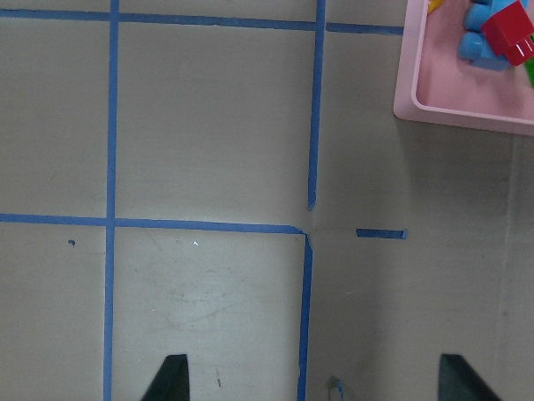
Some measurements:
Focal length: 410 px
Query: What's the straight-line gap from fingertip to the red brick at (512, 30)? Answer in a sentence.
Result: The gap between the jaw tips and the red brick at (512, 30) is about 41.7 cm.
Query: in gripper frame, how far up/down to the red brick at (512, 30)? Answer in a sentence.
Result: The up/down offset of the red brick at (512, 30) from the tool axis, in the tool frame, is 21.4 cm up.
